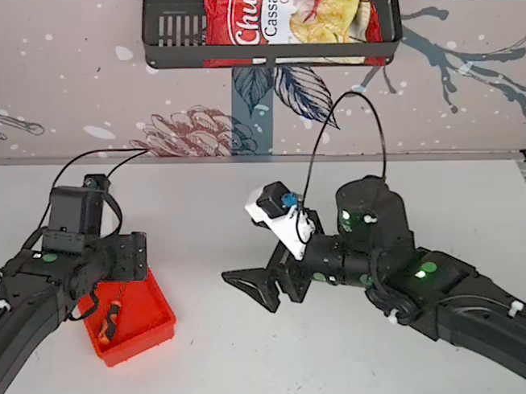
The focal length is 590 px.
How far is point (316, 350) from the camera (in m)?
0.962
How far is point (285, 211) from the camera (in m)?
0.653
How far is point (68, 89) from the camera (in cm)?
115.3
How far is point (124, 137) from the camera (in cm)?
124.2
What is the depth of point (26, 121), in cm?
120.3
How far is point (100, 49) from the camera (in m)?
1.087
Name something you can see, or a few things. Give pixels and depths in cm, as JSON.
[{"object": "orange black screwdriver", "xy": [107, 333], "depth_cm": 95.4}, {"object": "red plastic bin", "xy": [142, 326], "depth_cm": 94.5}]
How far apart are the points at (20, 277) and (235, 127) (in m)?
0.704
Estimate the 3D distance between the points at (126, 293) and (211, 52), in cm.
44.1
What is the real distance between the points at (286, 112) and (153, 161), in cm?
30.4
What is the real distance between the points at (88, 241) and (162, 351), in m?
0.340
